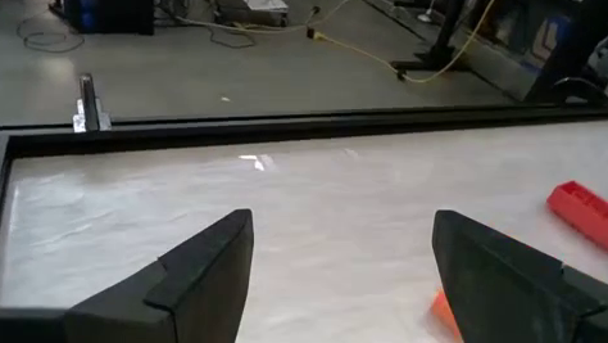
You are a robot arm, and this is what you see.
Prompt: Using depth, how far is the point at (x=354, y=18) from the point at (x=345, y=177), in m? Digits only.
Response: 3.17

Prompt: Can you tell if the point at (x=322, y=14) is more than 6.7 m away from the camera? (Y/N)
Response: N

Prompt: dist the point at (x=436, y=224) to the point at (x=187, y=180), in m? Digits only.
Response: 0.25

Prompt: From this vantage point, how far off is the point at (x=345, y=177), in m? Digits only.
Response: 0.36

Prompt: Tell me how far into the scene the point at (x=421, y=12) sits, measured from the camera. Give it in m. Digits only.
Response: 3.52

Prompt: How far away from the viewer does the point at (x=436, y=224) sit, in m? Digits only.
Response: 0.11

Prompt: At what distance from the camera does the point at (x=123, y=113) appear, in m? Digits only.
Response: 1.61

